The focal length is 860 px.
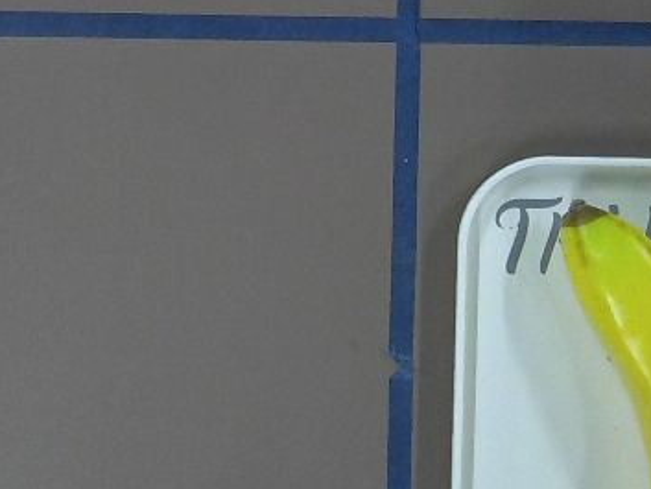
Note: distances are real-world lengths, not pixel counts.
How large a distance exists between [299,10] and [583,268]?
14.9 centimetres

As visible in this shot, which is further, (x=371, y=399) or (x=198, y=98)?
(x=371, y=399)

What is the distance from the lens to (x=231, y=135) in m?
0.34

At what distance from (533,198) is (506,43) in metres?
0.06

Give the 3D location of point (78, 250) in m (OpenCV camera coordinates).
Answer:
(-0.100, 0.002, 0.343)

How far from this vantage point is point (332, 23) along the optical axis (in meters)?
0.34

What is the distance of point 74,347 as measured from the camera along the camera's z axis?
0.35 meters

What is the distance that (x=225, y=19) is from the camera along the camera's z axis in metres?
0.34

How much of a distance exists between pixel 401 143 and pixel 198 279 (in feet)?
0.33

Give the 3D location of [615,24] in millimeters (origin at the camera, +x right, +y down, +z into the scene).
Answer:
(117, -89, 350)

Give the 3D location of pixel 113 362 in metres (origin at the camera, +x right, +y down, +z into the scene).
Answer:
(-0.087, 0.048, 0.351)

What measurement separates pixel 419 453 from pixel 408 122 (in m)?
0.14

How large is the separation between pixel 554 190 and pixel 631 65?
0.06m

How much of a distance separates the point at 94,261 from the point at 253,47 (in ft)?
0.35

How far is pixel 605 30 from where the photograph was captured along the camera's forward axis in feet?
1.15

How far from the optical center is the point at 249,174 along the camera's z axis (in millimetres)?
345

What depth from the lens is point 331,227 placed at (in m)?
0.35

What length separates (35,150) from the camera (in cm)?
33.6

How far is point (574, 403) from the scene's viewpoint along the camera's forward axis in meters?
0.37

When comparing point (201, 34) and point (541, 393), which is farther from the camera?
point (541, 393)

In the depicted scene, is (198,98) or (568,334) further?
(568,334)
